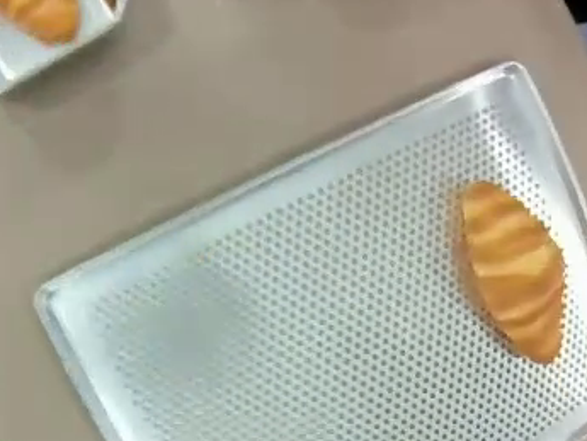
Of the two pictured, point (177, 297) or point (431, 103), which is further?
point (431, 103)

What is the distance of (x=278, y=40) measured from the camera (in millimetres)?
439

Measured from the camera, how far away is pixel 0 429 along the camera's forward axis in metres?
0.391

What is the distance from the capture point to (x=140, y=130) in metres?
0.420

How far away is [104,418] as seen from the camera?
40.2 cm

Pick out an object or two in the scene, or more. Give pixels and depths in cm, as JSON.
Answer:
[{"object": "perforated silver metal tray", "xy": [249, 365], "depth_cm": 42.4}]

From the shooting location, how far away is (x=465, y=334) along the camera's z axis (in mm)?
454

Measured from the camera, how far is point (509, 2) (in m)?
0.475

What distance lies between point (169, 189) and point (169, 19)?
0.411 ft

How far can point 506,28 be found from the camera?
473mm

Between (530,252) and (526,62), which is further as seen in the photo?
(526,62)

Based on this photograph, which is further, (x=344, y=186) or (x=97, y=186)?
(x=344, y=186)

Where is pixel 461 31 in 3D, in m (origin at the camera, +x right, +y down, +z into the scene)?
(0.136, -0.150, 0.465)

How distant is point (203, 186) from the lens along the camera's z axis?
0.426m

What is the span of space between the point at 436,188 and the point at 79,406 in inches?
12.00

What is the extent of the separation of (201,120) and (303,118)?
7.3 centimetres

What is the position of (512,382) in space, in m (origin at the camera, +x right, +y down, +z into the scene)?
(0.177, 0.123, 0.459)

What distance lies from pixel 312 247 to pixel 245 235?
0.048 meters
